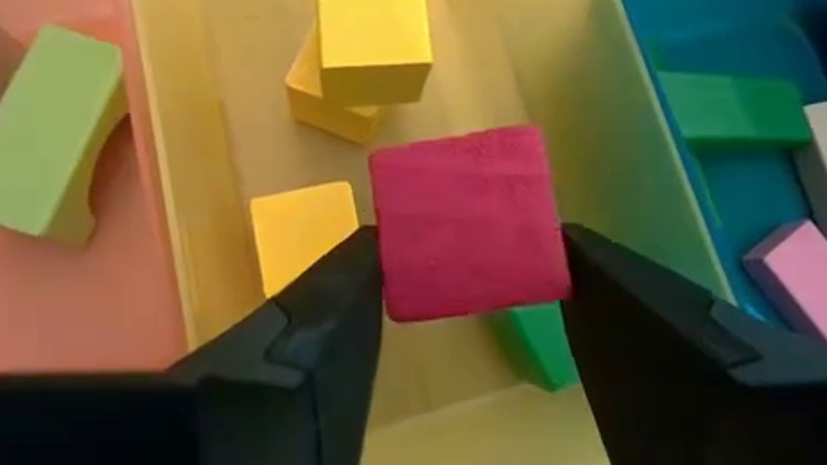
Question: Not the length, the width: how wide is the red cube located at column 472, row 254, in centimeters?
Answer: 2.9 cm

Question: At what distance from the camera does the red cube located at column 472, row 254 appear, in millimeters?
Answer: 91 mm

